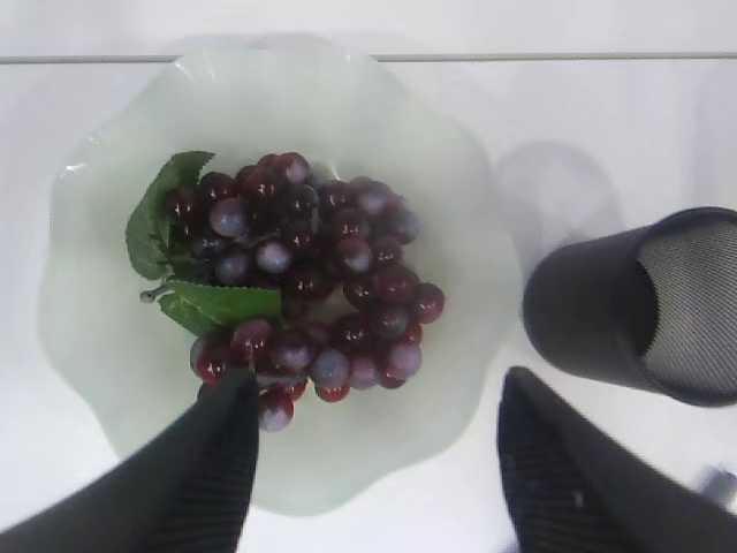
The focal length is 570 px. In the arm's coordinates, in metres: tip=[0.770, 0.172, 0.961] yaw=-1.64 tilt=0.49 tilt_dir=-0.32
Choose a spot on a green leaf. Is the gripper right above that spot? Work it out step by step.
Green leaf: pixel (200, 308)
Going straight down, the gripper lands at: (336, 359)
Error right in the picture ≈ -0.060 m
Error up in the picture ≈ 0.022 m
Picture right, in the arm's axes = (cos(yaw), sin(yaw)) = (cos(-1.64), sin(-1.64)) = (-0.069, -0.998)
Picture up, in the arm's axes = (-sin(yaw), cos(yaw)) = (0.998, -0.069)
Move = error right * picture right + error up * picture up = -0.060 * (-0.069, -0.998) + 0.022 * (0.998, -0.069) = (0.026, 0.058) m
New position = tip + move = (0.770, 0.172) + (0.026, 0.058) = (0.796, 0.230) m
Distance to move = sqrt(0.026^2 + 0.058^2) = 0.064 m
Lined up (within 0.02 m)? 0.064 >= 0.02, so no
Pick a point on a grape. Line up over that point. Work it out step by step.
Grape: pixel (228, 219)
Going straight down, the gripper lands at: (336, 359)
Error right in the picture ≈ -0.049 m
Error up in the picture ≈ 0.062 m
Picture right, in the arm's axes = (cos(yaw), sin(yaw)) = (cos(-1.64), sin(-1.64)) = (-0.069, -0.998)
Picture up, in the arm's axes = (-sin(yaw), cos(yaw)) = (0.998, -0.069)
Move = error right * picture right + error up * picture up = -0.049 * (-0.069, -0.998) + 0.062 * (0.998, -0.069) = (0.065, 0.045) m
New position = tip + move = (0.770, 0.172) + (0.065, 0.045) = (0.835, 0.217) m
Distance to move = sqrt(0.065^2 + 0.045^2) = 0.079 m
Lined up before moving (within 0.02 m)? 0.079 >= 0.02, so no
